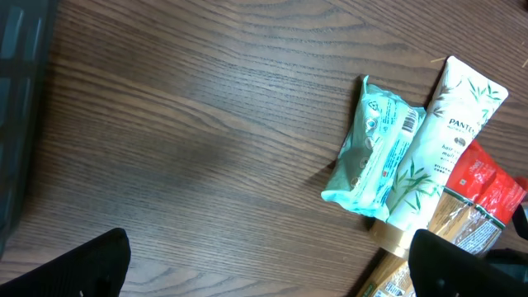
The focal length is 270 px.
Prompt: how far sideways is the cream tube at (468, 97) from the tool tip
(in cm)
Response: right by 21.1 cm

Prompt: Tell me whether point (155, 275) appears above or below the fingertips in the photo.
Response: below

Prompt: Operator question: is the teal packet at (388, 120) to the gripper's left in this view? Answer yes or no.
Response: no

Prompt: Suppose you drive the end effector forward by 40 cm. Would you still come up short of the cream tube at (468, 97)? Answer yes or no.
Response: no

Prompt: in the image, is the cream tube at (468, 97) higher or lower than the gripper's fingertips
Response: higher

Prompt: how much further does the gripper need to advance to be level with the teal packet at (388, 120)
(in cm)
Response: 16.2 cm

